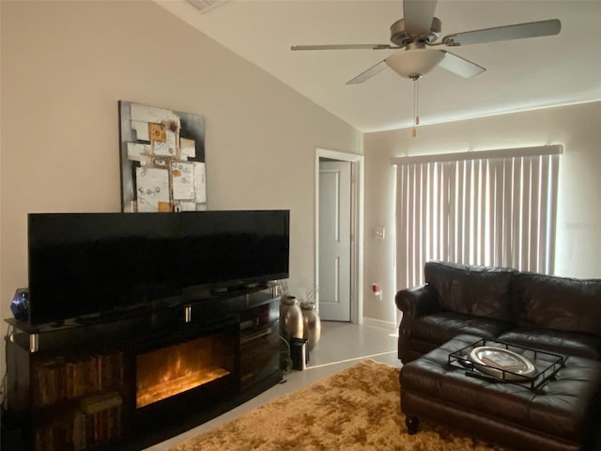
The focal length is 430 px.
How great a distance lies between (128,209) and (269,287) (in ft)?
4.30

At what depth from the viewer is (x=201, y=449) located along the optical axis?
8.59 ft

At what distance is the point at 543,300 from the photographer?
144 inches

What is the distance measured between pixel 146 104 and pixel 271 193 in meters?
1.49

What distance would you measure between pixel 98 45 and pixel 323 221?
3.34 m

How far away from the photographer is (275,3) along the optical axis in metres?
3.03

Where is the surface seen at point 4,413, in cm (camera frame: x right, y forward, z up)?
(-168, 242, -107)

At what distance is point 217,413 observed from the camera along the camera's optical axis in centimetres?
310

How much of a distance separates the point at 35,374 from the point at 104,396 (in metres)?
0.45

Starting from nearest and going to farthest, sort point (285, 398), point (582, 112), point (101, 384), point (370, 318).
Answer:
point (101, 384), point (285, 398), point (582, 112), point (370, 318)

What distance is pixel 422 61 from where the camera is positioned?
7.16 ft

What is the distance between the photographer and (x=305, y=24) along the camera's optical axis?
10.6 feet

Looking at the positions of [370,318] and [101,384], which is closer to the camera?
[101,384]

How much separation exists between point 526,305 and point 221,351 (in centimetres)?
265

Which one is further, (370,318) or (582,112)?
(370,318)

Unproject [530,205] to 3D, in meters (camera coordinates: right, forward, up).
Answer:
(2.24, 4.16, 0.20)

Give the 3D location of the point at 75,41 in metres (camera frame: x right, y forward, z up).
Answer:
(-1.47, 2.79, 1.20)

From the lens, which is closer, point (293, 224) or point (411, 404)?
point (411, 404)

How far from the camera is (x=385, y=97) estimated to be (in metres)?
4.28

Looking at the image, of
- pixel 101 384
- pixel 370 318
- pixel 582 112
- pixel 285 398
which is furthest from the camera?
pixel 370 318

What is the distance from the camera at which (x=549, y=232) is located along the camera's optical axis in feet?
13.3

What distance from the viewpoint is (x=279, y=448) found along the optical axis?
2.61m

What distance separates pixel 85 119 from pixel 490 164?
372 centimetres
